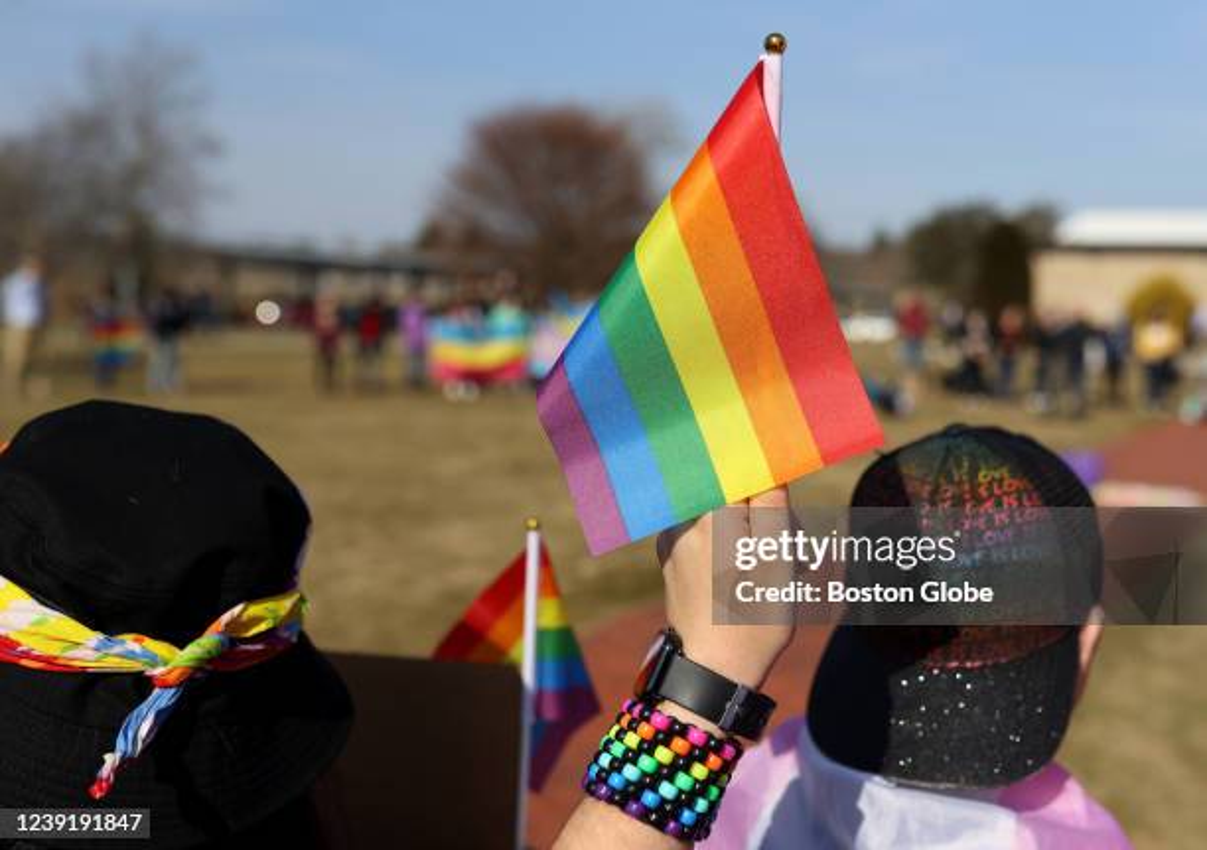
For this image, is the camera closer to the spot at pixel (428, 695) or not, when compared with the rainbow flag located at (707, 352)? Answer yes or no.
No
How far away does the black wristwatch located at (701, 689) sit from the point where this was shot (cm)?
It's about 87.6 centimeters away.
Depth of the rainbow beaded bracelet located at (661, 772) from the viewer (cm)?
That's 86.8 centimeters.
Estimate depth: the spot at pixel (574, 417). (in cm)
Roughly 96.3 centimeters from the viewpoint.
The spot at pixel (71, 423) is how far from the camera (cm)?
About 98.3 centimeters from the camera.
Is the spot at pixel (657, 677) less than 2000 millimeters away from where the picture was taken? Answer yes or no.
Yes
